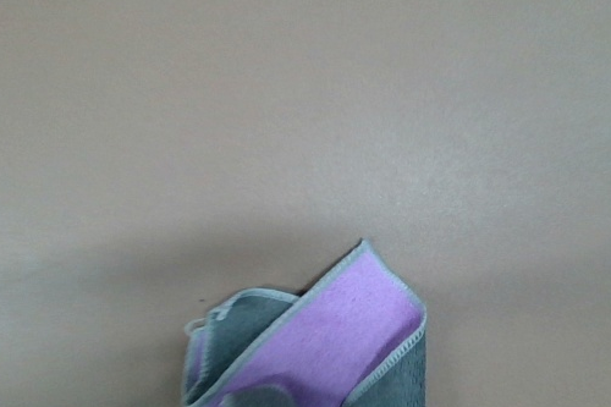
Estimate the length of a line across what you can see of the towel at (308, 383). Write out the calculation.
Actual size ≈ 14.5 cm
Edges: (182, 395), (424, 372)
Size in pixels = √((424 - 182)² + (395 - 372)²) = 243 px
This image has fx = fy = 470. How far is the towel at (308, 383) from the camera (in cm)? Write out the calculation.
Depth = focal length × actual size / size in pixels = 470 × 14.5 / 243 = 28.0 cm
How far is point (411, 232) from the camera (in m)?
0.292
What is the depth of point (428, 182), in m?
0.291
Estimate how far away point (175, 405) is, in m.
0.295
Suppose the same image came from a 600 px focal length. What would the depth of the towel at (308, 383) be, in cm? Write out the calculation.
Depth = focal length × actual size / size in pixels = 600 × 14.5 / 243 = 35.8 cm
